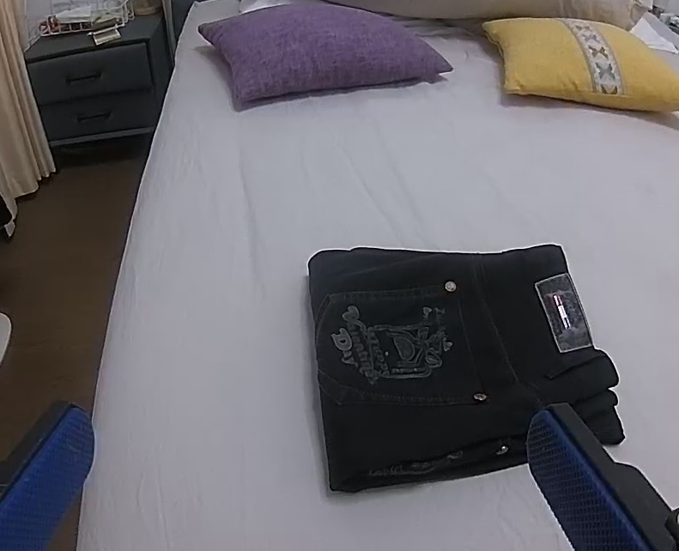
Operator: Estimate depth: the spot at pixel <677, 416>. No need to be exact.
Robot: 0.42 m
Operator: What depth would a depth sensor at the camera report for the spot at pixel <506, 93>? No need to be exact.
Robot: 0.98 m
Operator: 0.6 m: is the spot at pixel <486, 49> farther than that from the camera? Write 1 for yes and 0 for no.
Robot: 1
Operator: Who's closer to the camera, the spot at pixel <30, 245> or the spot at pixel <536, 390>?
Robot: The spot at pixel <536, 390>
Operator: i need the depth for the spot at pixel <87, 311>
No need to be exact.
Robot: 1.32 m
Operator: What's the range from the camera to the spot at pixel <365, 521>? No need to be exact.
Robot: 0.36 m
